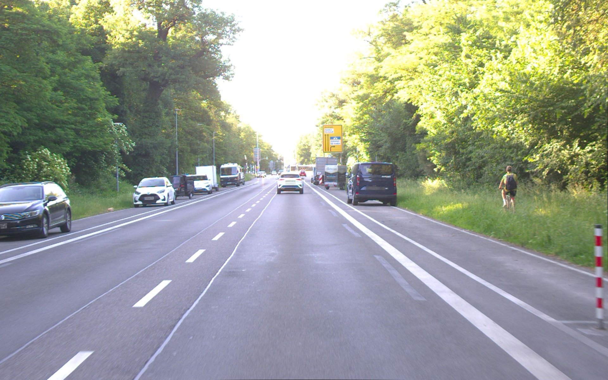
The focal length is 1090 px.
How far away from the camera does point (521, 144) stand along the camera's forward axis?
44007 millimetres

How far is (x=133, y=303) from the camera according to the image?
1254 cm

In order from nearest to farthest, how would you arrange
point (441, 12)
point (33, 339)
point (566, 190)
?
1. point (33, 339)
2. point (566, 190)
3. point (441, 12)

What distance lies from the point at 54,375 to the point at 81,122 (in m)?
57.3

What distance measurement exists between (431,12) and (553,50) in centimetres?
3812

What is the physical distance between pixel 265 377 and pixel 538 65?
33.6 metres

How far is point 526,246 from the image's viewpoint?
22.9m

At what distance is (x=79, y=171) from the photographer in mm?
61193

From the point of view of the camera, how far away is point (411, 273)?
16.1m

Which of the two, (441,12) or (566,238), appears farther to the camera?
(441,12)

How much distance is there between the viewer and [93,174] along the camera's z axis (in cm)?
6784

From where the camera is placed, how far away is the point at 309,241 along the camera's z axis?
23.2 metres

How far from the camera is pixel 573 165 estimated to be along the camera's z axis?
41314mm

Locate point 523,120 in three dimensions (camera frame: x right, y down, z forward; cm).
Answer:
(955, -283, 4673)

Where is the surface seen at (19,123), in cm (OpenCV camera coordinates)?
(-1311, -288, 5031)

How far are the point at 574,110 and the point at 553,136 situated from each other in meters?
3.48

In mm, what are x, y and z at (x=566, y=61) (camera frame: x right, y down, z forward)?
(9666, -4520, 39600)

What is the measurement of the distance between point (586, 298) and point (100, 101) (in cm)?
5425

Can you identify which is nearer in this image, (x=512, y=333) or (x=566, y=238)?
(x=512, y=333)

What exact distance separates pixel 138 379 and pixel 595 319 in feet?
18.0

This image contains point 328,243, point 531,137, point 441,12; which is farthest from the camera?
point 441,12

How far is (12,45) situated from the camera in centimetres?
5182
